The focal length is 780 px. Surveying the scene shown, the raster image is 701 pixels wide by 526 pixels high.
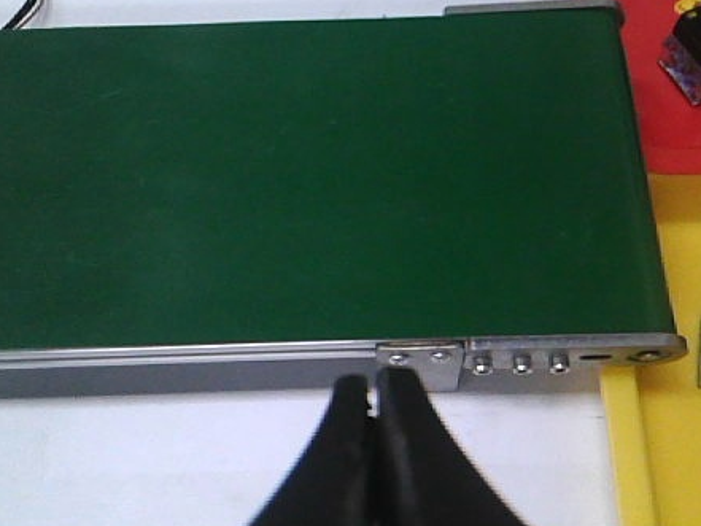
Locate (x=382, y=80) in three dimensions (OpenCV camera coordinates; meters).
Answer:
(0.014, -0.078, 0.331)

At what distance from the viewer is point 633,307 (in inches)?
11.32

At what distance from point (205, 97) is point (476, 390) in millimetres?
173

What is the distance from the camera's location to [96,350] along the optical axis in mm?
296

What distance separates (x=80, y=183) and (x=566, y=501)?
0.239m

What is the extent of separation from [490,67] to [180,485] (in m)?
0.222

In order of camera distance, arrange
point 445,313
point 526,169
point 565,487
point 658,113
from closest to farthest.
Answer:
point 445,313, point 526,169, point 565,487, point 658,113

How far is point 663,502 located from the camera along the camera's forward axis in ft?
1.068

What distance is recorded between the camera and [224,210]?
12.33 inches

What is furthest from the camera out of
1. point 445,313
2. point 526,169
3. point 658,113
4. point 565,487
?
point 658,113

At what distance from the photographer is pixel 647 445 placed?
1.097 feet

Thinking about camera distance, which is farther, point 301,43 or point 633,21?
point 633,21

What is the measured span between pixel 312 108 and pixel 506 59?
0.086 m

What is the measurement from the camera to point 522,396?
350 millimetres

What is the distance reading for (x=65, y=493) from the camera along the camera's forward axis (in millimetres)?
345

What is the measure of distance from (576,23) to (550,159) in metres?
0.070

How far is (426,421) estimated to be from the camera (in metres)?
0.097

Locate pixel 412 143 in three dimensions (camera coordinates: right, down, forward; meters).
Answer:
(0.026, -0.049, 0.319)

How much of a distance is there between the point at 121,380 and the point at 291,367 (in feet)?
0.240

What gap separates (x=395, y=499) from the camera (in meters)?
0.085

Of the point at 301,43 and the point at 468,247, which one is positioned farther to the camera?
the point at 301,43

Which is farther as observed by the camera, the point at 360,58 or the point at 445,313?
the point at 360,58

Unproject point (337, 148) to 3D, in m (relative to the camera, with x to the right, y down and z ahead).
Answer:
(-0.005, -0.047, 0.321)
